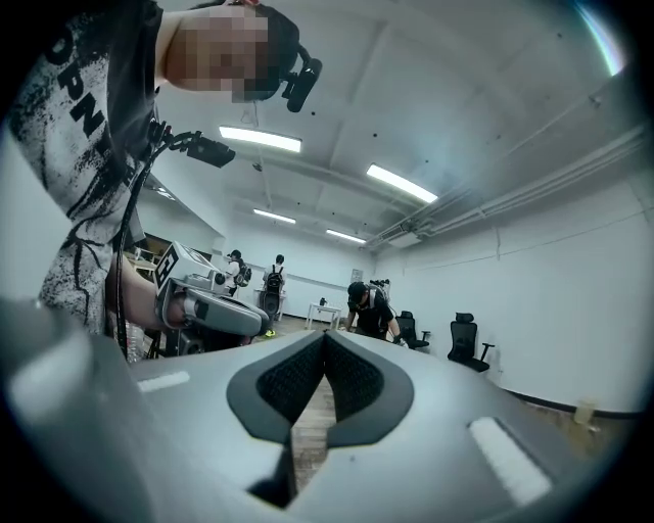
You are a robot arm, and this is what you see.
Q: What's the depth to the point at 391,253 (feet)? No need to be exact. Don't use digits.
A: nineteen feet
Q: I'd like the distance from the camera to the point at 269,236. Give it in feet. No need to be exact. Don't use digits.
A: twenty feet
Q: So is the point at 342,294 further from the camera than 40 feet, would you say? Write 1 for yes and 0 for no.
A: 0
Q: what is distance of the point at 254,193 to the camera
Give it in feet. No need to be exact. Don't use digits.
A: fifteen feet
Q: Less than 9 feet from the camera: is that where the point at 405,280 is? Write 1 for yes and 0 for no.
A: 0
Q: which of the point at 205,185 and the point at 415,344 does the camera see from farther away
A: the point at 205,185
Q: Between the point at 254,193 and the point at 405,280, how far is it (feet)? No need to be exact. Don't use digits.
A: eighteen feet
